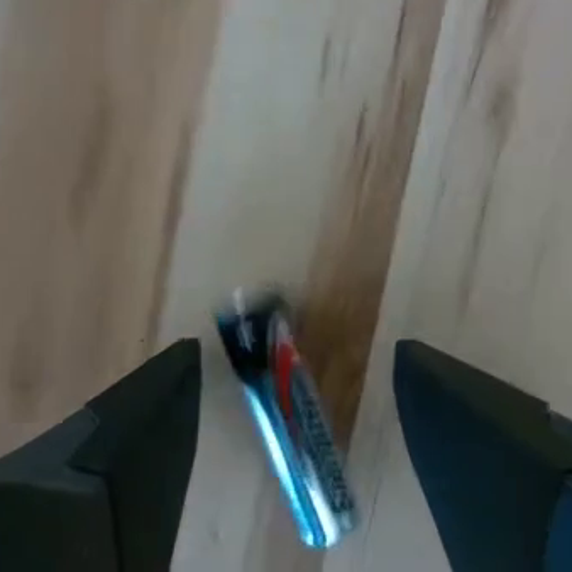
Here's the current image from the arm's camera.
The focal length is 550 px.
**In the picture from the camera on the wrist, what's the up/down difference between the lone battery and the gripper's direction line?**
1.1 centimeters down.

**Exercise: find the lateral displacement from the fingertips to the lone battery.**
0.4 centimeters to the left.

